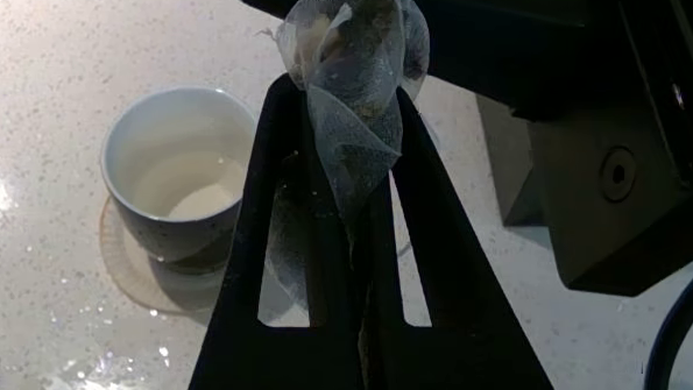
the surface at 630,318 z-depth (inches): 19
farther from camera (the surface at 129,115 vs the surface at 444,118): surface at 444,118
foreground pick, the surface at 635,130 vs the surface at 514,190: surface at 635,130
the surface at 122,333 camera depth (inches): 18
sensor-to-surface at 103,54 distance (inches): 22
